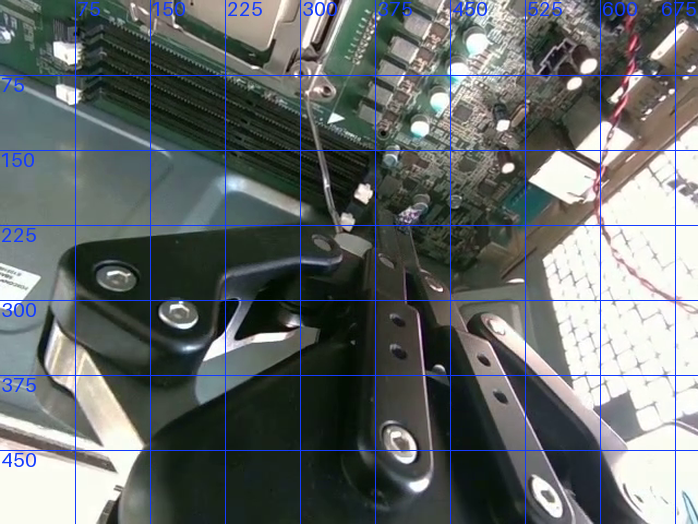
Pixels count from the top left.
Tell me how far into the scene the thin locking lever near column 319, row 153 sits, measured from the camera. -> 208 mm
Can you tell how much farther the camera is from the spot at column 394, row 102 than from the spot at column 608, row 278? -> 38 mm
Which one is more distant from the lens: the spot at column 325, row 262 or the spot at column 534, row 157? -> The spot at column 534, row 157
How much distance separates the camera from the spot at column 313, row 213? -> 242 mm
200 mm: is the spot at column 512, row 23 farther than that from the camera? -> No
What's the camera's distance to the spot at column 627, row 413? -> 126 mm
